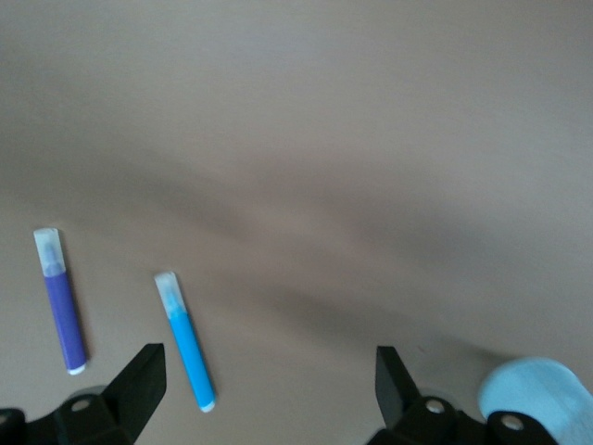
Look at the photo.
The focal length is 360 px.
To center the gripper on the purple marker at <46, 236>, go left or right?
left
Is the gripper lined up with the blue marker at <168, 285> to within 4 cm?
no
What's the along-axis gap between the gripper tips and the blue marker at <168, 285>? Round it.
~5 in
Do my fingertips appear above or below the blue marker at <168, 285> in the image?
below
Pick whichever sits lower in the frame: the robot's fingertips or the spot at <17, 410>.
the spot at <17, 410>
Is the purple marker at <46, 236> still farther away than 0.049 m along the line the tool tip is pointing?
yes
